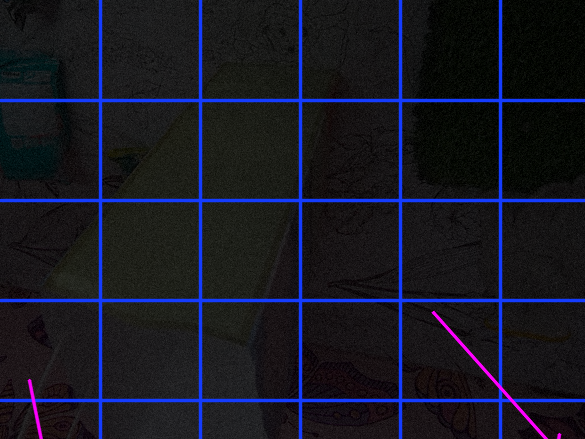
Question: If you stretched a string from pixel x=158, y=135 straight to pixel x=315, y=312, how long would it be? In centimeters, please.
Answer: around 32.2 centimetres

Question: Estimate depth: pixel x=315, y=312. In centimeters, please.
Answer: around 57.9 centimetres

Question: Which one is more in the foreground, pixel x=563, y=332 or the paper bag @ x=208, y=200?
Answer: the paper bag @ x=208, y=200

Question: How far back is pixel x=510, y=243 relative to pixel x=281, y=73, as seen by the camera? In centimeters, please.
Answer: around 8.8 centimetres

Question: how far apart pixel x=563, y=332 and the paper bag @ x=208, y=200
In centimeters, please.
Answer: around 44.8 centimetres

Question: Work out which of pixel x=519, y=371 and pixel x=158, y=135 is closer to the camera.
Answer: pixel x=158, y=135

